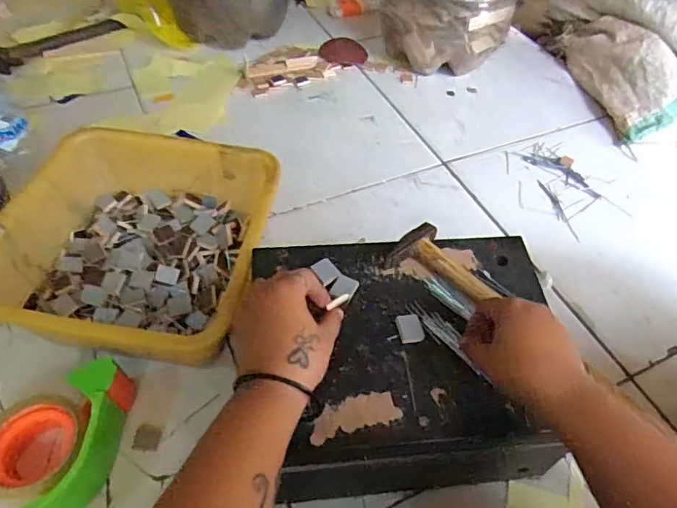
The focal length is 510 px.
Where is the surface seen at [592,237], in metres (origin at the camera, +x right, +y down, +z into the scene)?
(0.360, -0.023, 0.704)

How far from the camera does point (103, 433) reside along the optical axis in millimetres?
481

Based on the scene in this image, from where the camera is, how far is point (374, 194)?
746 mm

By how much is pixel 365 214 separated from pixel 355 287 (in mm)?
266

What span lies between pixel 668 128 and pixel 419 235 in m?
0.641

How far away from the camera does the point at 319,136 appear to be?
2.727ft

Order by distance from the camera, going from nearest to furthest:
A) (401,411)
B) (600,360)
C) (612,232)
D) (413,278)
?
(401,411) < (413,278) < (600,360) < (612,232)

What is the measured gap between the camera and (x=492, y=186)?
0.763 m

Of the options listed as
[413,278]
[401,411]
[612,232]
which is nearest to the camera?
[401,411]

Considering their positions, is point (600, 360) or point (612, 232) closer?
point (600, 360)

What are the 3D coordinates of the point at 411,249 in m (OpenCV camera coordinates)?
(0.072, -0.005, 0.499)

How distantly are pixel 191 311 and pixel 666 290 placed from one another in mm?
599

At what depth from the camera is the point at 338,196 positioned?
0.750 metres

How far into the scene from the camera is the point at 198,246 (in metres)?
0.609

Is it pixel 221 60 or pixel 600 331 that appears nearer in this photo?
pixel 600 331

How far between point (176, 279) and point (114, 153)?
0.200m

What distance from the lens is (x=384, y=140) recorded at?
2.702 ft

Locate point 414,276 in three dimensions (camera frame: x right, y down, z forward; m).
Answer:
(0.074, 0.021, 0.486)

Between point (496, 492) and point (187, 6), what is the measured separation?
0.948 meters

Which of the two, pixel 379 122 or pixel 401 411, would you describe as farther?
pixel 379 122

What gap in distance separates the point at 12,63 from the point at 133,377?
0.702m

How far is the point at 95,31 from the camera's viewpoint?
103.0 cm

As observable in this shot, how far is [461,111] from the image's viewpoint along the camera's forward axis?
2.924 feet
